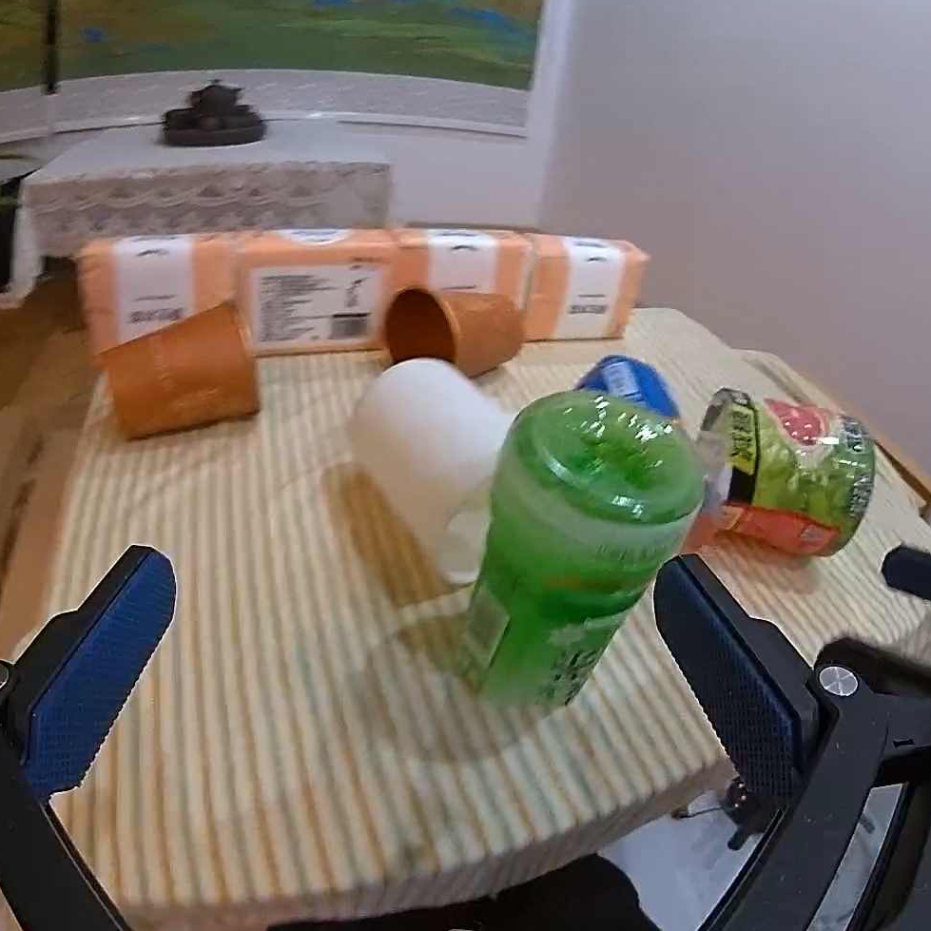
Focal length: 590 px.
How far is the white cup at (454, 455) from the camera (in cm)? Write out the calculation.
Real size ≈ 7.0 cm
Edge pixels: (388, 507), (509, 413)
Apparent size = sqrt((509 - 388)^2 + (507 - 413)^2) = 153 px
Depth = focal length * real size / apparent size = 590 * 7.0 / 153 = 27.0 cm
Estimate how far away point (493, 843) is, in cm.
15.4
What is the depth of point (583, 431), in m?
0.171
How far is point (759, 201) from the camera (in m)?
1.044
